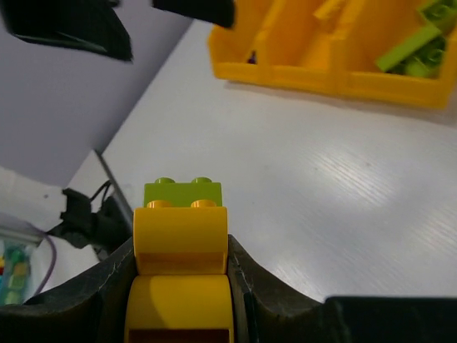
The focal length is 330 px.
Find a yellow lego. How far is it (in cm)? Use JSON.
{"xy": [178, 241], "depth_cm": 11.1}
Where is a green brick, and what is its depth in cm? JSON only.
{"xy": [180, 195], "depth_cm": 13.4}
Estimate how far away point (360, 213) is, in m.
0.372
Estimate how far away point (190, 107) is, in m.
0.649
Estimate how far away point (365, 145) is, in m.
0.393
